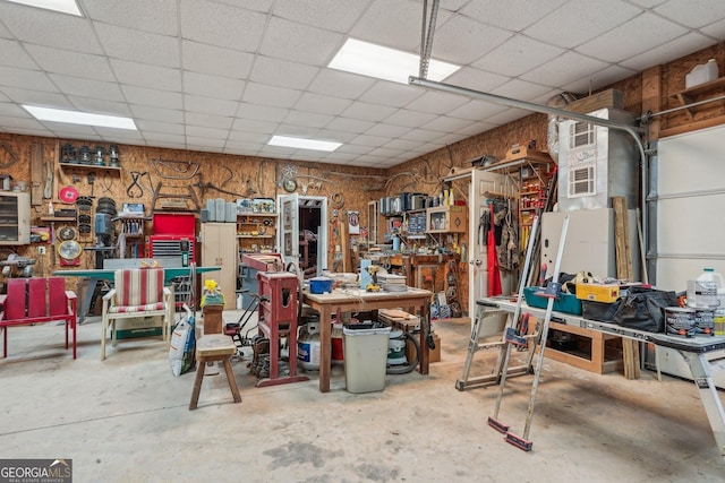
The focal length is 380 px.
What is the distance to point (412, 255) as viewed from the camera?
21.9ft

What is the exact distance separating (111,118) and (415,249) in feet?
17.3

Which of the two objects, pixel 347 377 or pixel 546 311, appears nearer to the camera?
pixel 546 311

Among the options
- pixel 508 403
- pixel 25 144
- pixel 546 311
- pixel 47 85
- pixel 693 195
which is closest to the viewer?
pixel 546 311

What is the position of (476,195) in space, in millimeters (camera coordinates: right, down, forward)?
(1591, -649, 5281)

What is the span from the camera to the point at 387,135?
622 centimetres

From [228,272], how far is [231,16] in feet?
16.0

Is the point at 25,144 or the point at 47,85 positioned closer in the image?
the point at 47,85

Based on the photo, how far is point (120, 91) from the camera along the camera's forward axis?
14.5ft

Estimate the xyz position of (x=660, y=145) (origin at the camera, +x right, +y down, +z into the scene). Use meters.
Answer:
(2.90, -0.94, 3.67)

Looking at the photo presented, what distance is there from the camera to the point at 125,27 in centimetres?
315

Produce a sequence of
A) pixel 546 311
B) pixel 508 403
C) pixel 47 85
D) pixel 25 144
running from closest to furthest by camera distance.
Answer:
1. pixel 546 311
2. pixel 508 403
3. pixel 47 85
4. pixel 25 144

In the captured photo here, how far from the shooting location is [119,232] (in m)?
6.75

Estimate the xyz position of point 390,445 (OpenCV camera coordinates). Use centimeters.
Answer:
(17, 125, 232)

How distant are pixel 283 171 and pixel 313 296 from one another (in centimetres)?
521

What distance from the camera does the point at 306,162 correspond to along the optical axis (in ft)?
26.7

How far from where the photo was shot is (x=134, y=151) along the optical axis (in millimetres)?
6879

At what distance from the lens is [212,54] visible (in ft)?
11.8

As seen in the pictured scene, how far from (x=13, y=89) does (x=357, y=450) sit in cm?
553

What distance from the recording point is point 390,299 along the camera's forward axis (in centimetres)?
341

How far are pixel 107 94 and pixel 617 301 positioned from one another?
554 cm

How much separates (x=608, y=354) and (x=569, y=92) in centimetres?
297

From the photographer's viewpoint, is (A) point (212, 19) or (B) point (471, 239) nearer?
(A) point (212, 19)
